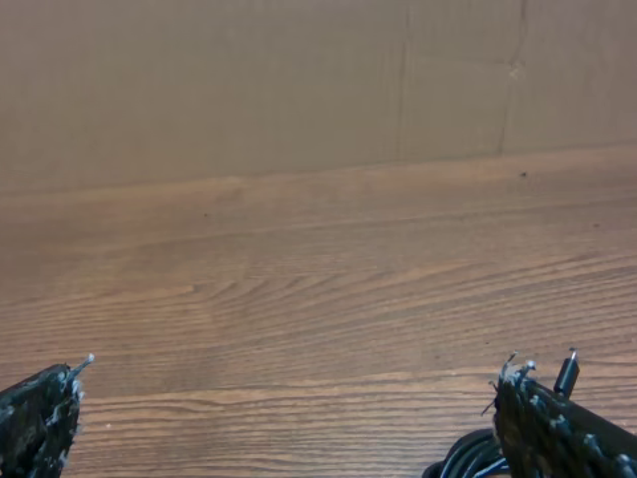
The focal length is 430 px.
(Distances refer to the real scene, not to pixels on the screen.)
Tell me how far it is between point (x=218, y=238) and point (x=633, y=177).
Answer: Roughly 503 mm
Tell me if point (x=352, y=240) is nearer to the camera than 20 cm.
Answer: No
